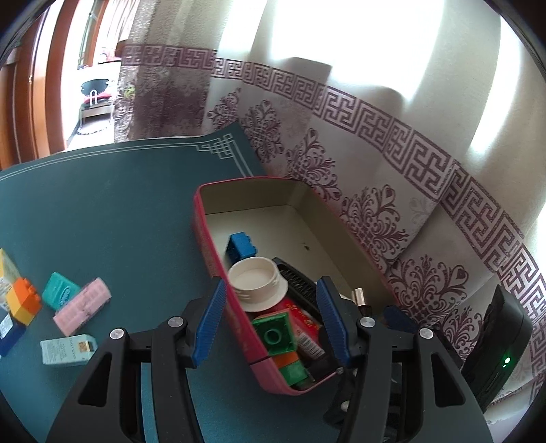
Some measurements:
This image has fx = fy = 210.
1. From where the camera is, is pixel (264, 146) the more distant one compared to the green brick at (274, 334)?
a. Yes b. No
a
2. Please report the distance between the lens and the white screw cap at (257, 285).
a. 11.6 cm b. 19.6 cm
b
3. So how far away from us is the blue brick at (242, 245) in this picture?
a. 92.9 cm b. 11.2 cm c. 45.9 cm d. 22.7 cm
d
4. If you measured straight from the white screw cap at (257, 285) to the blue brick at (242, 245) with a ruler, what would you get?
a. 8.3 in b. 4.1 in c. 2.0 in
c
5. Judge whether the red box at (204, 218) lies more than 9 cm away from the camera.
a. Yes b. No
a
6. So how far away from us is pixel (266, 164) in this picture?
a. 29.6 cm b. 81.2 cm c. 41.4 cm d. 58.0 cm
c
